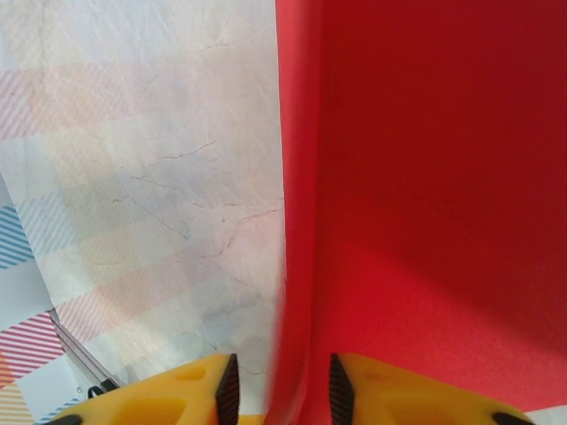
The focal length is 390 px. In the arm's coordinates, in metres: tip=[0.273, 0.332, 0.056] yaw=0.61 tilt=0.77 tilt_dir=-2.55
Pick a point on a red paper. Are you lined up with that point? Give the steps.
Red paper: pixel (442, 105)
Going straight down, the gripper lands at: (381, 293)
Error right in the image ~ 0.010 m
Error up in the image ~ 0.058 m
Image right, in the arm's axes = (cos(yaw), sin(yaw)) = (cos(0.61), sin(0.61)) = (0.820, 0.573)
Image up, in the arm's axes = (-sin(yaw), cos(yaw)) = (-0.573, 0.820)
Move = error right * image right + error up * image up = 0.010 * (0.820, 0.573) + 0.058 * (-0.573, 0.820) = (-0.025, 0.053) m
New position = tip + move = (0.273, 0.332) + (-0.025, 0.053) = (0.248, 0.385) m
Length of the move = sqrt((-0.025)**2 + 0.053**2) = 0.059 m
Lined up (within 0.02 m)? 0.059 >= 0.02, so no
